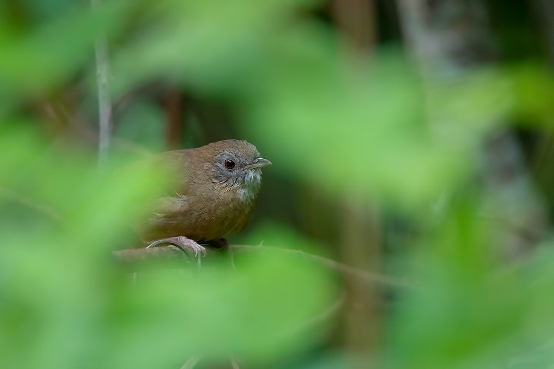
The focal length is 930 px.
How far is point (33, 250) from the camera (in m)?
0.27
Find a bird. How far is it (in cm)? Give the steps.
Position in the image: (205, 194)
Edges: (147, 246), (255, 147)
Size in the image = √((255 − 147)² + (246 − 147)²) = 147 px
Real size ≈ 8.3 cm
Distance = focal length × real size ÷ size in the image = 930 × 8.3 ÷ 147 = 52.5 cm
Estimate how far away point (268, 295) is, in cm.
26.8
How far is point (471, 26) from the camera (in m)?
0.60
